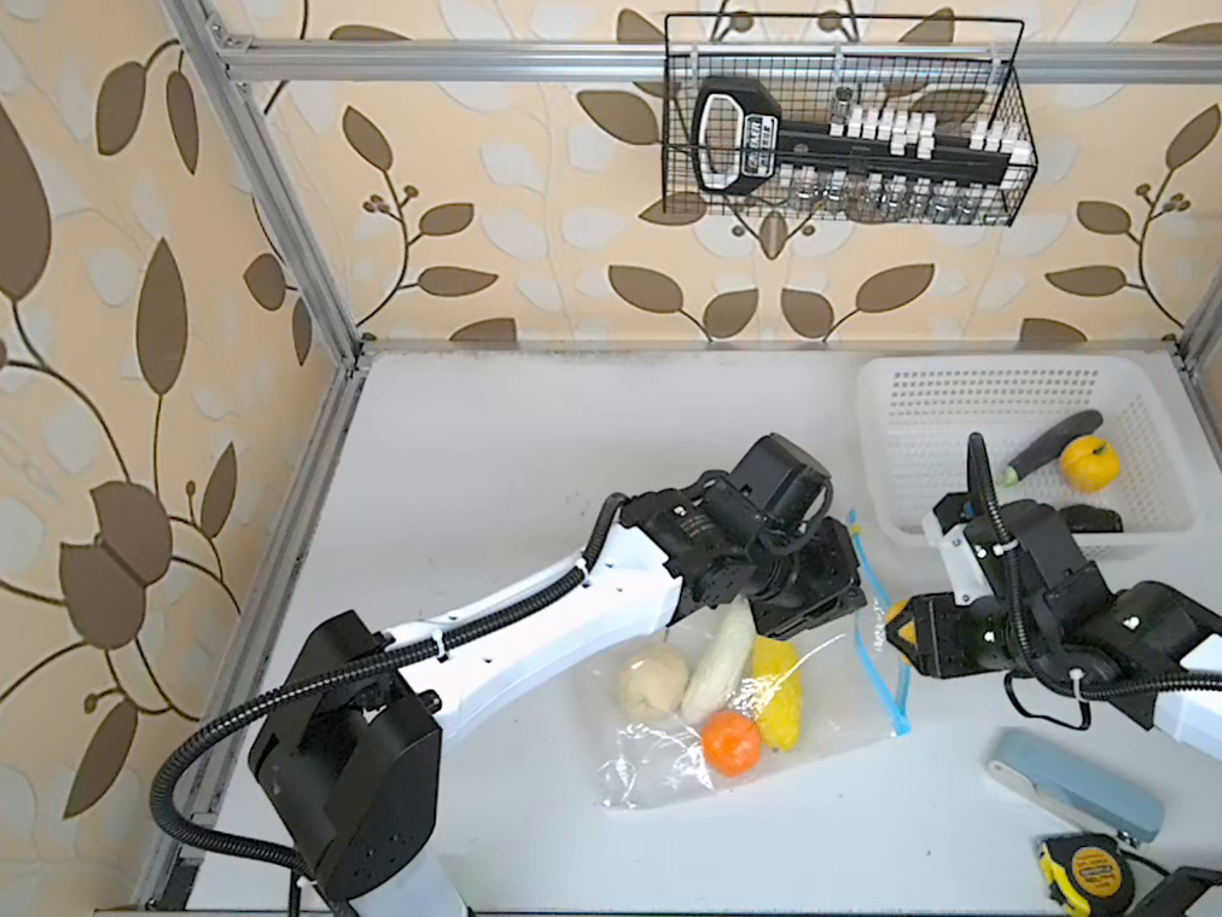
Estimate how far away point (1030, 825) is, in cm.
83.3
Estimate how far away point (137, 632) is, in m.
0.845
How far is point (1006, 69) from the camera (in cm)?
91.9
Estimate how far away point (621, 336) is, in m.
1.260
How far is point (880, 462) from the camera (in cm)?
109.2
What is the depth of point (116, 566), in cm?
81.4
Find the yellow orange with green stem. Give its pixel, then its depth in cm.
(1090, 464), 102.8 cm
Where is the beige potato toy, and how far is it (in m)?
(656, 685), 0.871 m
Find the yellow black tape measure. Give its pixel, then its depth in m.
(1087, 872), 0.782 m
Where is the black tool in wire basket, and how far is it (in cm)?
(745, 139), 85.5 cm
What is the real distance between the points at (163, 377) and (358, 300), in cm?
35.4
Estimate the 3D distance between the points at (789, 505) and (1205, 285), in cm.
84.5
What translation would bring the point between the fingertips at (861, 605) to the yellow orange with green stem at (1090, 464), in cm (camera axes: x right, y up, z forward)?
30.3, 12.0, 23.0
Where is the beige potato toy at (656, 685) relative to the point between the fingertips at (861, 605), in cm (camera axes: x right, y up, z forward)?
-18.9, -9.2, 7.3
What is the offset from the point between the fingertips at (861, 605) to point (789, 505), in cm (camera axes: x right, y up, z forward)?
-7.8, 10.2, -15.4
